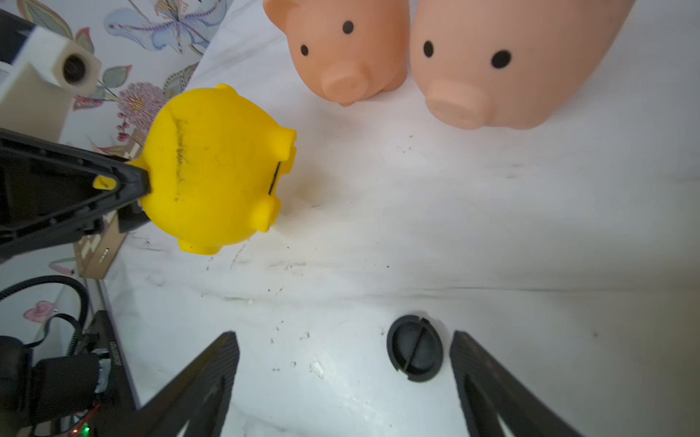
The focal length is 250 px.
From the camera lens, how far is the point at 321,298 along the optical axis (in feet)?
0.67

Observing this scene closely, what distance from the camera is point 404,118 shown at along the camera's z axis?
0.22m

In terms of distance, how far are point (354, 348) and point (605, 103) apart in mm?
219

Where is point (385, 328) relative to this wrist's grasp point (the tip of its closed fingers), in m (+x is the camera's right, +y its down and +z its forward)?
(0.031, 0.028, 0.079)

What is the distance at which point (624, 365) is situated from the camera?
0.12 meters

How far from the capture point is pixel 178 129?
0.472ft

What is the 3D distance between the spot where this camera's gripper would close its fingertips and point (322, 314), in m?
0.11

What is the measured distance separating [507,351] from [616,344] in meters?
0.05

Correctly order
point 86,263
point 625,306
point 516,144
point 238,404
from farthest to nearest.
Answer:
point 86,263, point 238,404, point 516,144, point 625,306

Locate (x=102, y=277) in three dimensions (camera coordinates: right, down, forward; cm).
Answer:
(-41.0, 10.9, 41.9)

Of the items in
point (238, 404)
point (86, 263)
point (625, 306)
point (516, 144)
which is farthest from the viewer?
point (86, 263)

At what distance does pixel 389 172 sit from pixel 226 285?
206 mm

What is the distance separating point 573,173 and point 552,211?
2.5cm

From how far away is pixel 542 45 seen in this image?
3.94 inches

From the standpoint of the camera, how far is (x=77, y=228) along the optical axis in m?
0.14

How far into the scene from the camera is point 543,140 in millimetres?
159

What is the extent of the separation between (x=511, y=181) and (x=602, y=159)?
0.04m

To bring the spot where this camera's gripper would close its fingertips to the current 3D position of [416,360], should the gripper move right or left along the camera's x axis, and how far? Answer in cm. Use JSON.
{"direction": "right", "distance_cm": 4.8}

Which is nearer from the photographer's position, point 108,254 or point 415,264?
point 415,264

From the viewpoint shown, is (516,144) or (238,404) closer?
(516,144)

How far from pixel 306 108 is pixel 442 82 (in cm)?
18.1

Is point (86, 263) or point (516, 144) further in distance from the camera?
point (86, 263)

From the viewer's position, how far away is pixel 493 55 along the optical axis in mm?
111

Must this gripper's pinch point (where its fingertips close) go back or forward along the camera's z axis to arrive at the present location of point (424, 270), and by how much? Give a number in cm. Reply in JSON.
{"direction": "forward", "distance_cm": 7.7}

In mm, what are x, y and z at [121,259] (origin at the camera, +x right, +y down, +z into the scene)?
(-367, 78, 408)

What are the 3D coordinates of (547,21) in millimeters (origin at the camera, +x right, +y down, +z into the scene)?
(81, -69, 96)

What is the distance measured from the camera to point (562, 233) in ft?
0.46
